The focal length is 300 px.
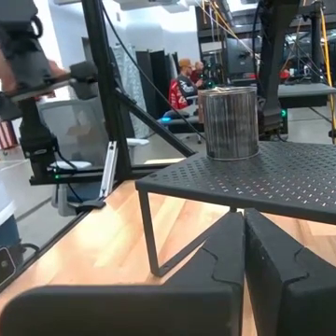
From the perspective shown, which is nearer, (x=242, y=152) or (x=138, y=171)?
(x=242, y=152)

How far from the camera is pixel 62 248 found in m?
0.535

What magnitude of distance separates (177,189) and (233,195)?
6.8cm

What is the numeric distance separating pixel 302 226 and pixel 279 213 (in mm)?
249

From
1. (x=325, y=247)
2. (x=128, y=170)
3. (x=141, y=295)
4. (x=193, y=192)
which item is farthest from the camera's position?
(x=128, y=170)

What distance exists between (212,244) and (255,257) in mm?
14

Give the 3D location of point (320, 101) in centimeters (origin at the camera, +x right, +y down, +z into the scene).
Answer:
(59.2, -26.0, 110.3)

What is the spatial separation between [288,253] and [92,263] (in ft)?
1.467

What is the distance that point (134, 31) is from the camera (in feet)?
15.442

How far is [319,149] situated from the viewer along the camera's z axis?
387mm

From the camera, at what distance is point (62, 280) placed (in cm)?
44.6

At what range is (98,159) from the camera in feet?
3.035

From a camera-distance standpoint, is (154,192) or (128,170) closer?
(154,192)

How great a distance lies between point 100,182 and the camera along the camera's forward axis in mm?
876

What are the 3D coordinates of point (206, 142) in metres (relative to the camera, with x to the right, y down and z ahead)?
(0.056, -0.036, 0.426)

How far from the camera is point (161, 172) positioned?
1.273ft

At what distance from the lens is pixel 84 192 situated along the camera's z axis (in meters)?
0.880
